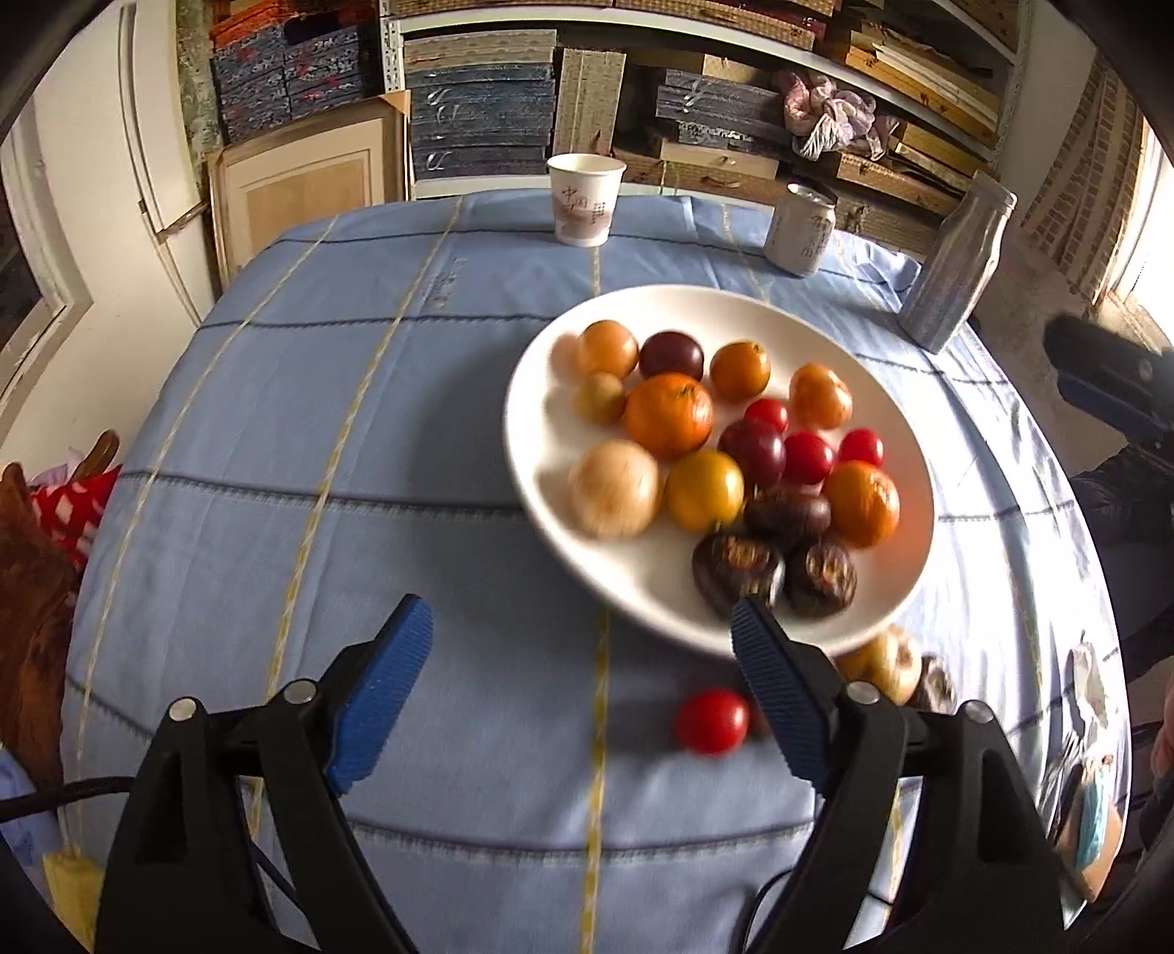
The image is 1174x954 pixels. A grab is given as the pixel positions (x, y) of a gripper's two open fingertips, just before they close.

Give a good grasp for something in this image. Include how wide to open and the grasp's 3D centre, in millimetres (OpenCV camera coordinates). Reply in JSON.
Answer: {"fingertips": [[692, 673], [710, 779]], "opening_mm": 49, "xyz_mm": [51, 103, 168]}

